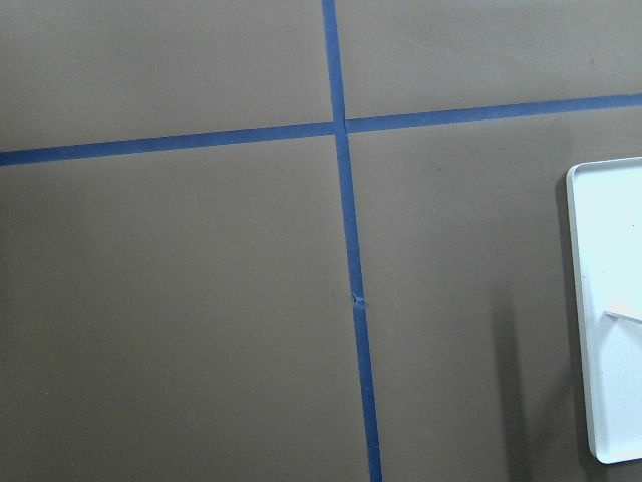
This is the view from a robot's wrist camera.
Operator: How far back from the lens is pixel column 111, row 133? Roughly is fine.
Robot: Looks like 0.34m.
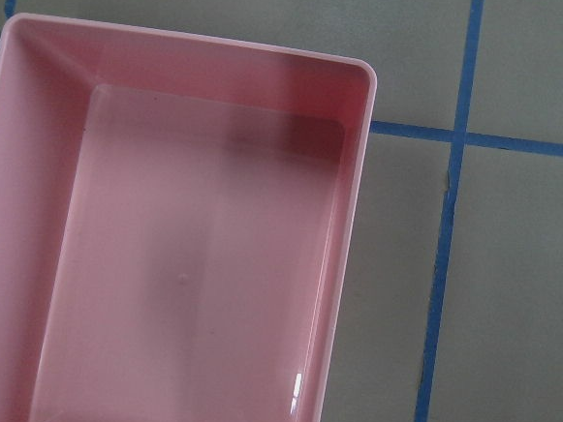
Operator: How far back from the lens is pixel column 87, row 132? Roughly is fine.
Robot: Looks like 0.39m.
